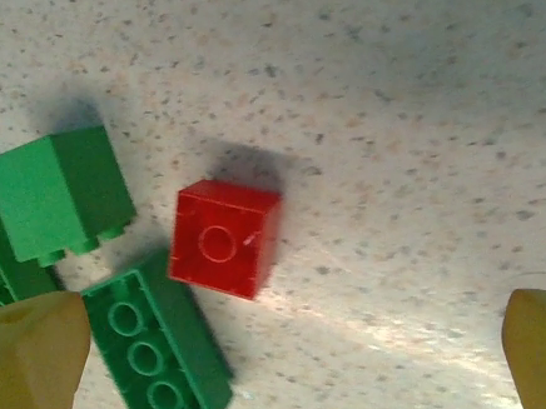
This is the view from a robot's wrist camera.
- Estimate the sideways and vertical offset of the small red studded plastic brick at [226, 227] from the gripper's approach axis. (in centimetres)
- Left: 2.2cm; down: 2.6cm.
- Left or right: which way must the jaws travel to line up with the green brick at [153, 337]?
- Left.
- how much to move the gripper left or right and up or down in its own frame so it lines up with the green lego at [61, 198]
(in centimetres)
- Left: 7.8cm; down: 2.0cm.
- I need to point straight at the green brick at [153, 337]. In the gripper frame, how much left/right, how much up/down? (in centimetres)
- Left: 5.1cm; down: 7.3cm.
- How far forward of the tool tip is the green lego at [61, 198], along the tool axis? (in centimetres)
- ~7.0cm.
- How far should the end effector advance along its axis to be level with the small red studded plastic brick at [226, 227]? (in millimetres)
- ~62mm.
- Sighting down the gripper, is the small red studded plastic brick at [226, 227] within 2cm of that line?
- No.
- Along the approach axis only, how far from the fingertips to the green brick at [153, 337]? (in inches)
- ~2.3in.
